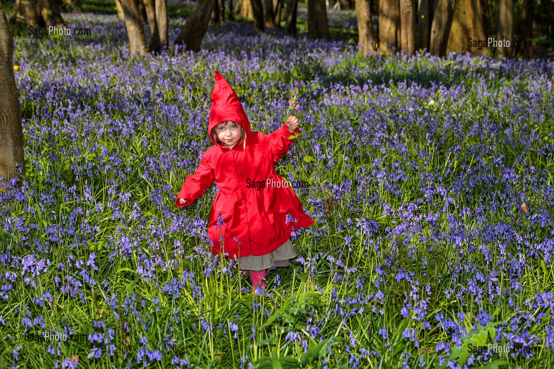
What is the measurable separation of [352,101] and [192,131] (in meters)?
2.35

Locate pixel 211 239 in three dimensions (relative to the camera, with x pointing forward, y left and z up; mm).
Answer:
(3408, 489, -408)

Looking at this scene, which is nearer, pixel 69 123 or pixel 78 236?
pixel 78 236

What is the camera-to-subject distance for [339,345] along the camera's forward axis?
8.73 ft

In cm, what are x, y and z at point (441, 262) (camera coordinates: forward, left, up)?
(303, -108, -51)

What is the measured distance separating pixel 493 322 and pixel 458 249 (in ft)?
1.94

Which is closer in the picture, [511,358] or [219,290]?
[511,358]

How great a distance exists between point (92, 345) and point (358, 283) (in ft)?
5.16

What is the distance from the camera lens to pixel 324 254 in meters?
3.54

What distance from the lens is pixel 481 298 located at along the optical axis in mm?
2721

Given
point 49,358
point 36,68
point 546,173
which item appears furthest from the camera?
point 36,68

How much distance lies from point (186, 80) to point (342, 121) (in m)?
2.82

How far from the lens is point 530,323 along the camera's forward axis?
2709 millimetres

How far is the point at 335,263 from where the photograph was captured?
3.20 m

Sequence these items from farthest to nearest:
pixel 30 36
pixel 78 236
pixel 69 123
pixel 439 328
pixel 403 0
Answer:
pixel 30 36 → pixel 403 0 → pixel 69 123 → pixel 78 236 → pixel 439 328

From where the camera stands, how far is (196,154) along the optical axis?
4.72 metres

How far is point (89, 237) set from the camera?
358 cm

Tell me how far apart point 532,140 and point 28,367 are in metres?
5.08

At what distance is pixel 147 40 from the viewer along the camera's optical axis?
11102mm

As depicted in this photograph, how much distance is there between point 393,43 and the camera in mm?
10078

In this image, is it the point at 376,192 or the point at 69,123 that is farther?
the point at 69,123

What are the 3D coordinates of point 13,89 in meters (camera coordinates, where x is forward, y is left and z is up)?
(3.89, 2.23, 0.81)

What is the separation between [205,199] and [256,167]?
0.90 m
